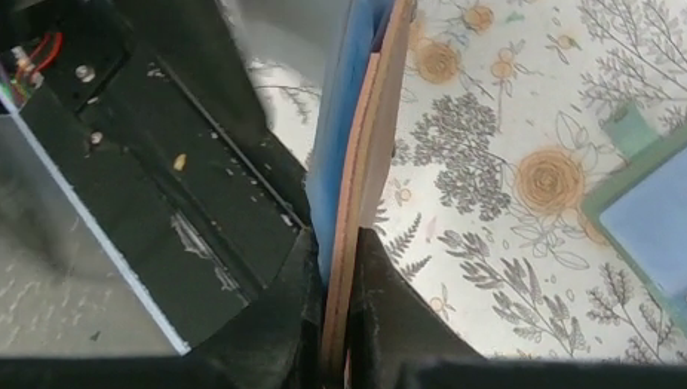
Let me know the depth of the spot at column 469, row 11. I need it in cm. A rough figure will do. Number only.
42

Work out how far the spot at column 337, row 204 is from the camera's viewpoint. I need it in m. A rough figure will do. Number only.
0.11

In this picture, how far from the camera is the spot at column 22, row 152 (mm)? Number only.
539

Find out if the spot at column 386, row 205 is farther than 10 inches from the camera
yes

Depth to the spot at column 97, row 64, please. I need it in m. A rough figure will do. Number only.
0.51

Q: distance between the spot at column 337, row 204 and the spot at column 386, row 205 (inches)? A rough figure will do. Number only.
13

